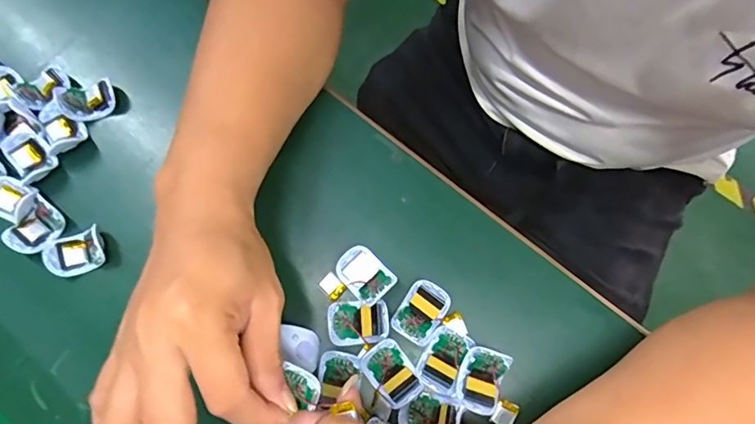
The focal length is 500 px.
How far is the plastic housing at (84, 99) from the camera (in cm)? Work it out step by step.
Opposite edges: (53, 101), (113, 88)
Actual span ≈ 5.0 cm
Span in pixels = √((113 - 53)² + (101 - 88)²) = 61 px
Distance from the camera = focal length · actual span / span in pixels = 500 · 5.0 / 61 = 41.0 cm
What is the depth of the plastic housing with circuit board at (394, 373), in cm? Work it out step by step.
Opposite edges: (393, 339), (393, 408)
Actual span ≈ 4.7 cm
Span in pixels = 408 - 339 = 69 px
Distance from the camera = focal length · actual span / span in pixels = 500 · 4.7 / 69 = 34.1 cm
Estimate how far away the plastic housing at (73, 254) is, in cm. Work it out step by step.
Opposite edges: (45, 267), (104, 242)
Actual span ≈ 4.8 cm
Span in pixels = √((104 - 45)² + (267 - 242)²) = 64 px
Distance from the camera = focal length · actual span / span in pixels = 500 · 4.8 / 64 = 37.5 cm
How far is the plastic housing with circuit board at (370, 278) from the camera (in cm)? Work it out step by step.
Opposite edges: (343, 254), (384, 295)
Actual span ≈ 4.2 cm
Span in pixels = √((384 - 343)² + (295 - 254)²) = 58 px
Distance from the camera = focal length · actual span / span in pixels = 500 · 4.2 / 58 = 36.2 cm
